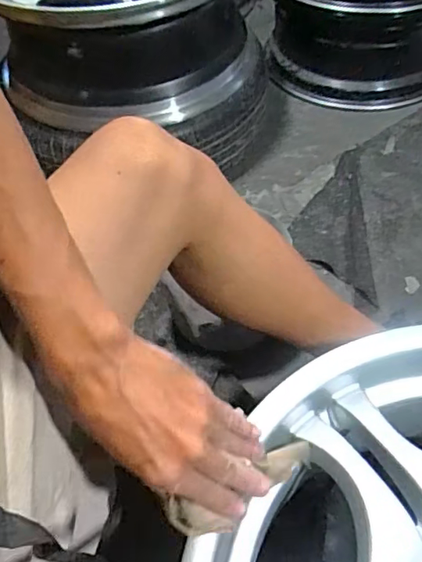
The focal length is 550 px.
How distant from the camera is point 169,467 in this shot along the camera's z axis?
13.78 inches

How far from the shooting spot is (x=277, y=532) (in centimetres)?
61.0

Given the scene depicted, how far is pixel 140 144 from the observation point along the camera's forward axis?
42.8 centimetres

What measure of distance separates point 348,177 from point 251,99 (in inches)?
8.99

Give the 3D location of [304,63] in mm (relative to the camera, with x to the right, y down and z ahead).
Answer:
(207, -481, 1164)

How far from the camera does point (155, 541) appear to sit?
0.613 m

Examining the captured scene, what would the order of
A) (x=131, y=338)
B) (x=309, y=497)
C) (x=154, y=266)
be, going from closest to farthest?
(x=131, y=338), (x=154, y=266), (x=309, y=497)

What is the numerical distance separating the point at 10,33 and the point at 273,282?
63.0 centimetres

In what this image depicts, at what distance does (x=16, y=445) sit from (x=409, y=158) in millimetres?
885

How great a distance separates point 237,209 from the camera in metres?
0.493

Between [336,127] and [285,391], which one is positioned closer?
[285,391]

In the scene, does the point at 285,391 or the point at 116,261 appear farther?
the point at 285,391

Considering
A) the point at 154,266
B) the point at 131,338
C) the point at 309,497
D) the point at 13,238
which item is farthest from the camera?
the point at 309,497

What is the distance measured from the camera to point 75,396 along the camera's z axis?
34.8cm

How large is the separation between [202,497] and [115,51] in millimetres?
694

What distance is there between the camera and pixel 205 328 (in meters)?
0.716

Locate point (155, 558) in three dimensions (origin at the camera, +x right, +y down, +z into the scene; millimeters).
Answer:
(-58, 293, 610)

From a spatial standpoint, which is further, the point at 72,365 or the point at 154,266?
the point at 154,266

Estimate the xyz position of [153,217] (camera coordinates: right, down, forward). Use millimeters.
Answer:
(-45, -50, 426)

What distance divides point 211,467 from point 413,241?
632 millimetres

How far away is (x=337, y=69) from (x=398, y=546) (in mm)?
974

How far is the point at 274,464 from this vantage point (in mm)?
442

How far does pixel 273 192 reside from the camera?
98.6cm
